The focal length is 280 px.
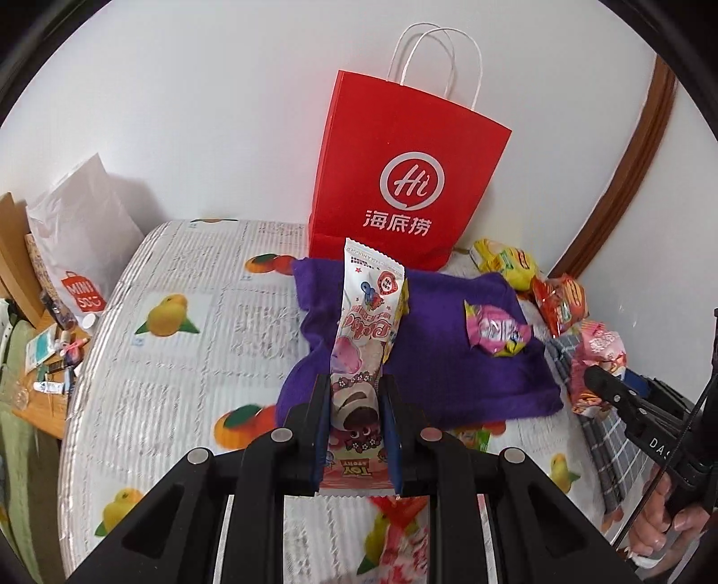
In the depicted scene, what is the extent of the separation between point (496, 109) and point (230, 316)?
20.05 inches

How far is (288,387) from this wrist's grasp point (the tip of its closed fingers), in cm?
11.6

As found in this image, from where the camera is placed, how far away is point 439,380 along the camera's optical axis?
306mm

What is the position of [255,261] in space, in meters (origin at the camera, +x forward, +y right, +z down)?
(0.379, -0.144, -0.074)

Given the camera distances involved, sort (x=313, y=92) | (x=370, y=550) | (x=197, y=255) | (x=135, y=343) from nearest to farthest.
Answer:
(x=370, y=550) < (x=135, y=343) < (x=313, y=92) < (x=197, y=255)

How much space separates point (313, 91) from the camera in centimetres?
29.0

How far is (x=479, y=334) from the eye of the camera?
12.44 inches

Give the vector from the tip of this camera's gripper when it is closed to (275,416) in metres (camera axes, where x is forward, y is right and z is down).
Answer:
(0.110, -0.074, 0.064)

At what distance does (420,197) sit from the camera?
0.330 m

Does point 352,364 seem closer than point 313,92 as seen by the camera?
Yes

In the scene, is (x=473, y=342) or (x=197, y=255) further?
(x=197, y=255)

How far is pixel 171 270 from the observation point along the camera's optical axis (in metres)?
0.326

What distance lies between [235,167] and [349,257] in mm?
357

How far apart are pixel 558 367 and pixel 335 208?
43.3 cm

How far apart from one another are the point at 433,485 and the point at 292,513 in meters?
0.189

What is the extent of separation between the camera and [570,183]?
42.6cm

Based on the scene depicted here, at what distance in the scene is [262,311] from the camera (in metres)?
0.320

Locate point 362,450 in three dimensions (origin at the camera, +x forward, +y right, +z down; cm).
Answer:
(10.2, 0.3, 5.6)

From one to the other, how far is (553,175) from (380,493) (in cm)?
63.2

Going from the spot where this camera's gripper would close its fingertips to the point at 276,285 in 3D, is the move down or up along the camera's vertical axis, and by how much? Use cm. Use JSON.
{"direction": "up", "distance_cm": 7.0}

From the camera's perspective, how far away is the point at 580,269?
1.887 feet

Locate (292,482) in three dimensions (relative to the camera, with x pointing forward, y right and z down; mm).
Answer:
(65, -17, 47)

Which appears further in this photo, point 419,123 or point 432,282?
point 432,282

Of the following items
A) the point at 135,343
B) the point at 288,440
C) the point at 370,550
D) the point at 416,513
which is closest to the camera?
the point at 288,440

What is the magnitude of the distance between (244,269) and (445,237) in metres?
0.296

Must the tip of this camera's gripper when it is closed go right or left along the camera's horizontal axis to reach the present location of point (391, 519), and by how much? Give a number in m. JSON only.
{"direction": "right", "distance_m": 0.033}

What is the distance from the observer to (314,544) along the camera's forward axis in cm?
16.9
